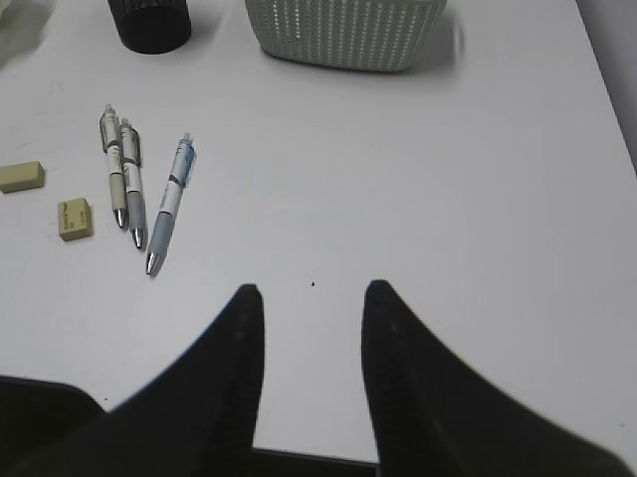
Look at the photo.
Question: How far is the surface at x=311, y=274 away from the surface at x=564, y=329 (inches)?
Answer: About 7.2 inches.

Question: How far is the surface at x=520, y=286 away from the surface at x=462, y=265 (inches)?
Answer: About 1.7 inches.

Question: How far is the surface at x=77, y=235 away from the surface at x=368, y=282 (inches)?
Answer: About 8.7 inches.

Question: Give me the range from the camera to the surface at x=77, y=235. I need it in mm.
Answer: About 370 millimeters.

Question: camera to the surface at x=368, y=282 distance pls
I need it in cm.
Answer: About 36.0 centimeters.

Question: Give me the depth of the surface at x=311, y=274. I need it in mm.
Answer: About 362 millimeters.

